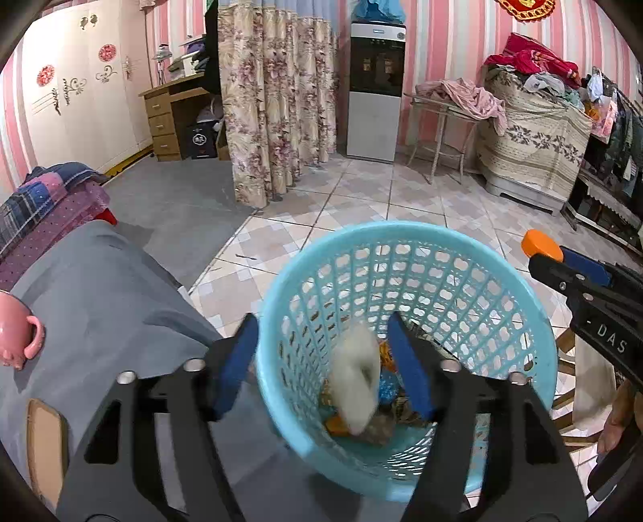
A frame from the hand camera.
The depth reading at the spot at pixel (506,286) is 0.199 m.
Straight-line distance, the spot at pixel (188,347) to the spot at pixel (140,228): 1.331 m.
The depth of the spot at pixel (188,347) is 0.169 m.
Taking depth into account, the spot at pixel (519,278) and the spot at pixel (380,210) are 1.026 m apart.
